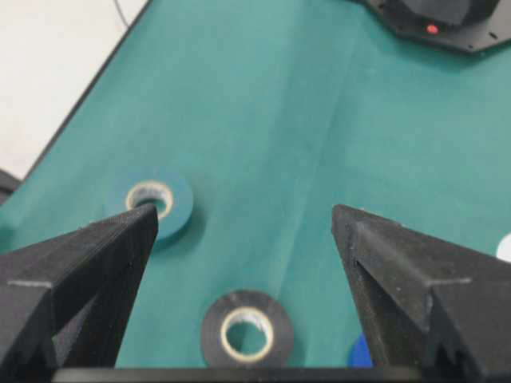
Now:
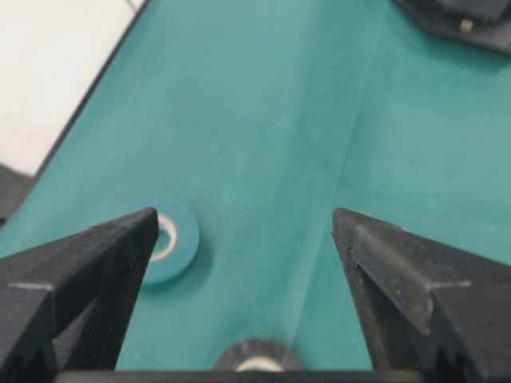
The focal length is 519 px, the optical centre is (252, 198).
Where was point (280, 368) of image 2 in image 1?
[267, 318]
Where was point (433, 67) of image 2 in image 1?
[404, 66]
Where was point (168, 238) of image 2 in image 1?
[165, 205]
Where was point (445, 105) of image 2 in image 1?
[415, 98]
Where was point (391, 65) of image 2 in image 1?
[366, 63]
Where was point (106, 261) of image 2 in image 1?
on the gripper
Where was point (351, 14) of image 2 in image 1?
[330, 21]
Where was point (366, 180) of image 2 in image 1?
[345, 160]
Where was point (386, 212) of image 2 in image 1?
[362, 187]
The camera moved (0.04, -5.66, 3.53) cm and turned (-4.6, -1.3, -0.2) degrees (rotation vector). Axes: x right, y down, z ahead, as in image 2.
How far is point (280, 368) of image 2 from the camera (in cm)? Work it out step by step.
Same point in image 1: (267, 318)
Lens distortion: small
With the camera's turn undone = (267, 318) rotated by (4.6, 1.3, 0.2) degrees = (278, 275)
Parallax in y = 275 − 368 = -93 px
Pixels from centre = 275 − 198 = 77 px
Depth = (focal length × move down − pixels from centre × move ahead) ÷ parallax = (519 × (-5.66) − 77 × 3.53) ÷ (-93) = (-2937.54 − 271.81) ÷ (-93) = -3209.35 ÷ (-93) = 34.5 cm
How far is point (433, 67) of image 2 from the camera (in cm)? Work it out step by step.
Same point in image 1: (404, 66)
Lens distortion: small
With the camera's turn undone = (404, 66) rotated by (4.6, 1.3, 0.2) degrees = (421, 20)
Parallax in y = 20 − 67 = -47 px
Pixels from centre = 20 − 198 = -178 px
Depth = (focal length × move down − pixels from centre × move ahead) ÷ parallax = (519 × (-5.66) − (-178) × 3.53) ÷ (-47) = (-2937.54 − (-628.34)) ÷ (-47) = -2309.2 ÷ (-47) = 49.1 cm
